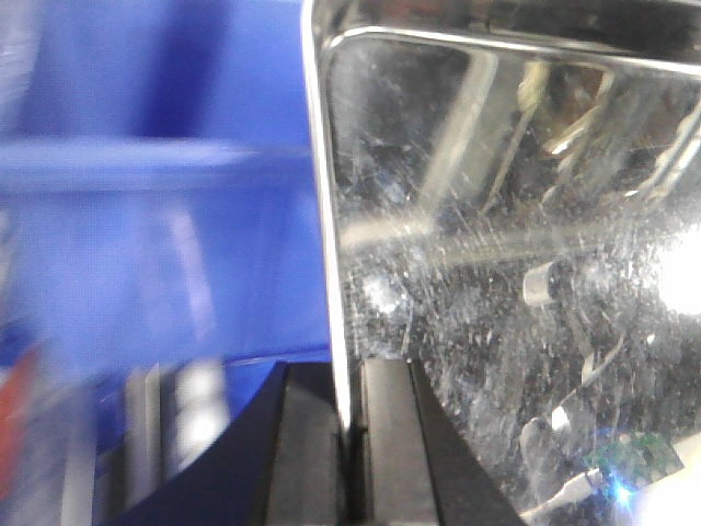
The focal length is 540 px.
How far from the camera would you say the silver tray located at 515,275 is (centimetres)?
18.1 cm
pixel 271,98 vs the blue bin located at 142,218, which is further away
pixel 271,98
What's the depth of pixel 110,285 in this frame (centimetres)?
29.5 cm
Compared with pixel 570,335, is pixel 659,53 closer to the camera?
no
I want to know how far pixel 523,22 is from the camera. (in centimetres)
21.6 cm
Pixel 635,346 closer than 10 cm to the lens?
no
